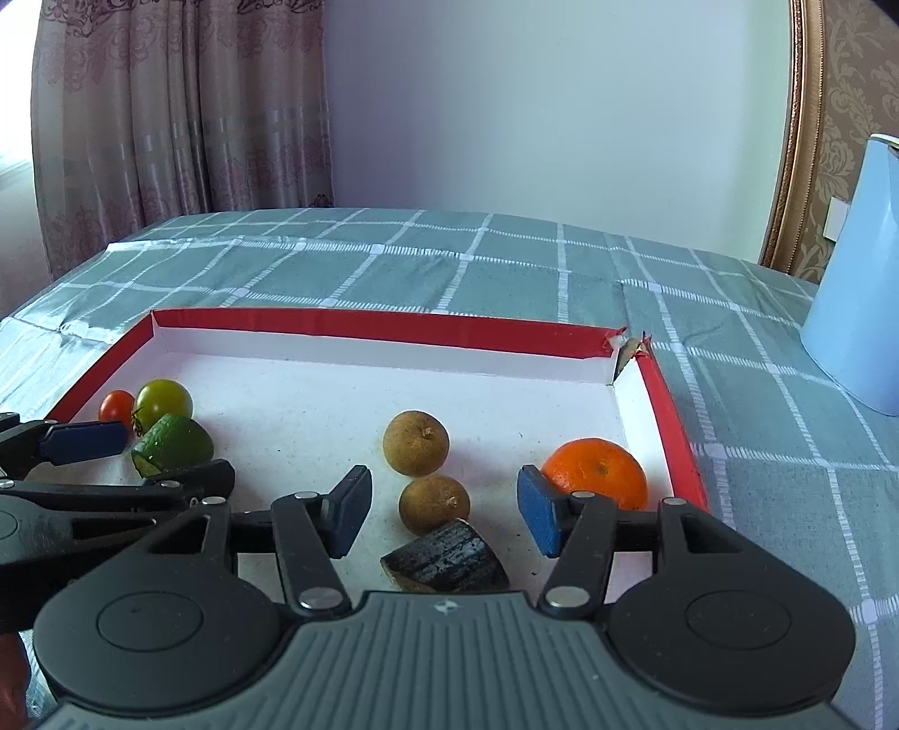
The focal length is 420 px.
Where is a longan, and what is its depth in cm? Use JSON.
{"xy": [434, 504], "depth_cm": 14.9}
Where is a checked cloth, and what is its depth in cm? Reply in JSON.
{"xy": [450, 264], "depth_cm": 38.2}
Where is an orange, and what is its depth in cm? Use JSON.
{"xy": [596, 472], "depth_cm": 14.8}
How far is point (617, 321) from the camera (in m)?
0.31
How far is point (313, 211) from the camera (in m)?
0.56
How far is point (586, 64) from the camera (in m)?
0.73
